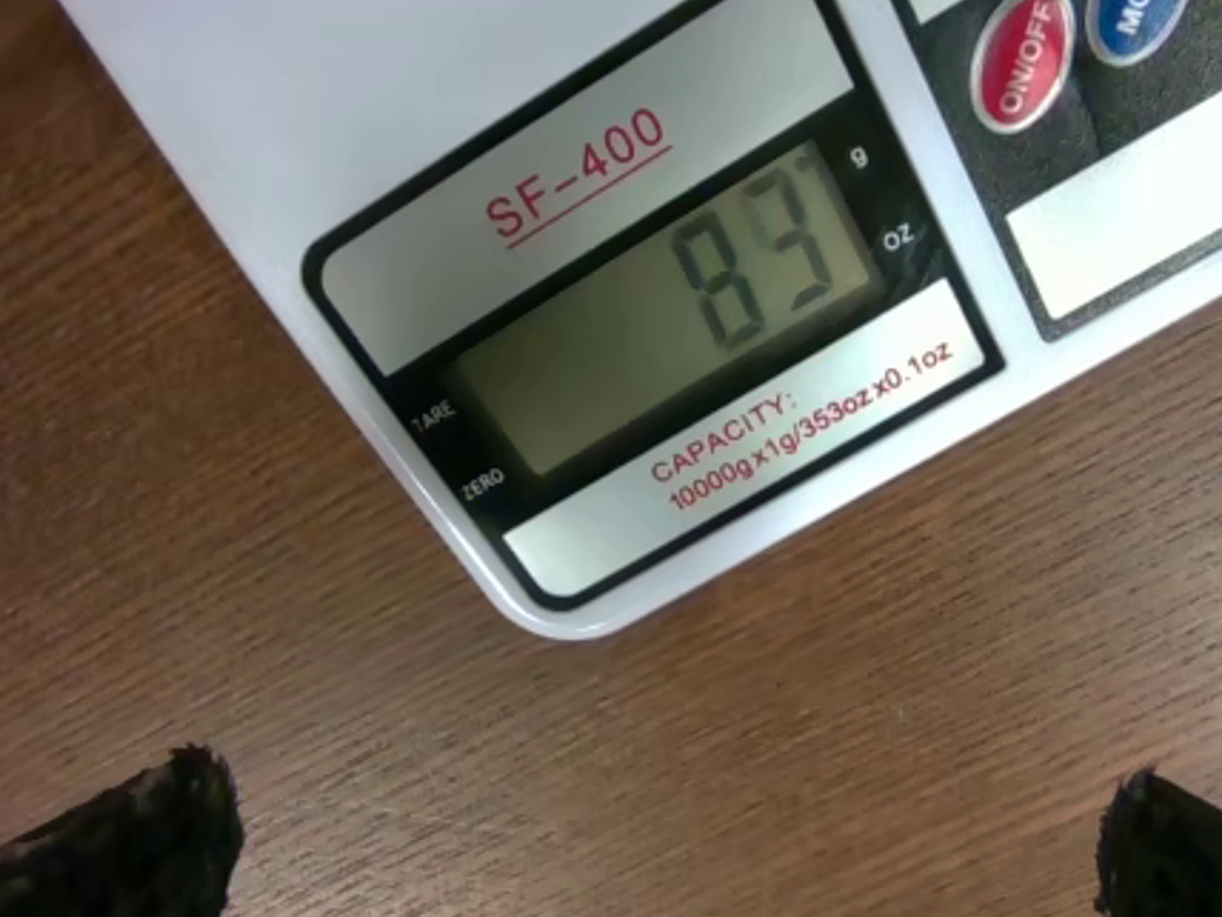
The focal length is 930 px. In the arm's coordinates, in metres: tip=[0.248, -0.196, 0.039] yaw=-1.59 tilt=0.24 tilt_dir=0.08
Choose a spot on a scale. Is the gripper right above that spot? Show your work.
Scale: at (680, 232)
Spot straight below the gripper: (689, 643)
Gap right in the picture ≈ -0.001 m
Gap up in the picture ≈ 0.060 m
Picture right, in the arm's axes = (cos(yaw), sin(yaw)) = (cos(-1.59), sin(-1.59)) = (-0.019, -1.000)
Picture up, in the arm's axes = (-sin(yaw), cos(yaw)) = (1.000, -0.019)
Move = gap right · picture right + gap up · picture up = -0.001 · (-0.019, -1.000) + 0.060 · (1.000, -0.019) = (0.060, 0.000) m
Target = tip + move = (0.248, -0.196) + (0.060, 0.000) = (0.308, -0.196) m
Distance to move = √(0.060² + 0.000²) = 0.060 m
Lined up (within 0.02 m)? 0.060 ≥ 0.02, so no
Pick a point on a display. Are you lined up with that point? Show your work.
Display: at (758, 264)
Spot straight below the gripper: (689, 643)
Gap right in the picture ≈ 0.008 m
Gap up in the picture ≈ 0.056 m
Picture right, in the arm's axes = (cos(yaw), sin(yaw)) = (cos(-1.59), sin(-1.59)) = (-0.019, -1.000)
Picture up, in the arm's axes = (-sin(yaw), cos(yaw)) = (1.000, -0.019)
Move = gap right · picture right + gap up · picture up = 0.008 · (-0.019, -1.000) + 0.056 · (1.000, -0.019) = (0.056, -0.009) m
Target = tip + move = (0.248, -0.196) + (0.056, -0.009) = (0.304, -0.205) m
Distance to move = √(0.056² + (-0.009)²) = 0.057 m
Lined up (within 0.02 m)? 0.057 ≥ 0.02, so no
